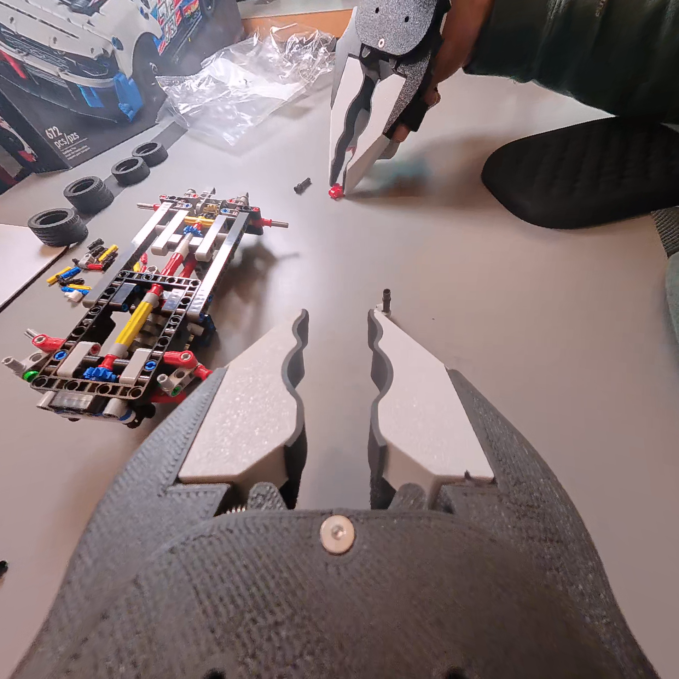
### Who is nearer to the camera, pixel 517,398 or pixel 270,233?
It looks like pixel 517,398 is nearer.

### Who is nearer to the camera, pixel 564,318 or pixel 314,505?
It looks like pixel 314,505 is nearer.

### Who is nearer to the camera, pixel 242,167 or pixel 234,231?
It looks like pixel 234,231 is nearer.

